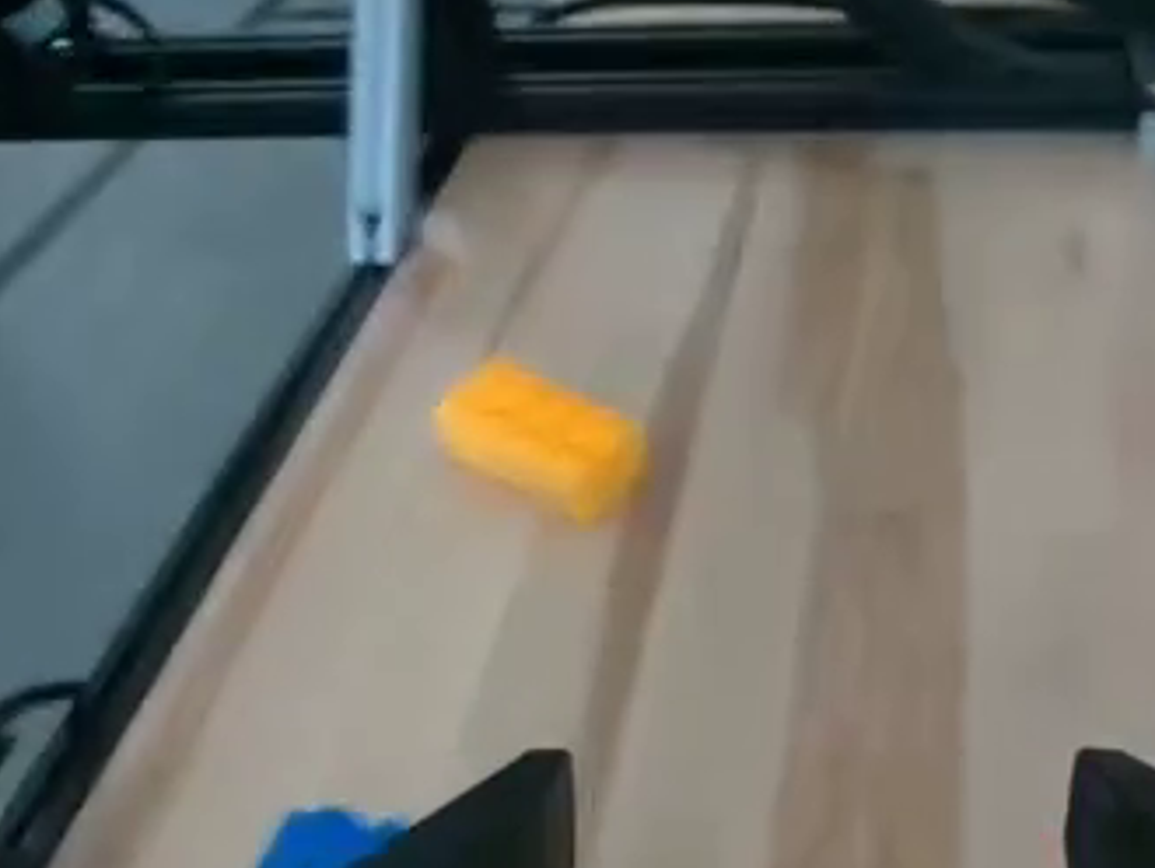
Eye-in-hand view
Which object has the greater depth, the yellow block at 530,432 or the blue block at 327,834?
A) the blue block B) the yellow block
B
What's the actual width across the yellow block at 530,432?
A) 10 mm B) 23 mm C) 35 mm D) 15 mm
C
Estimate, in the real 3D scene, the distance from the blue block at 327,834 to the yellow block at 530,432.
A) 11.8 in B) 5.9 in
B
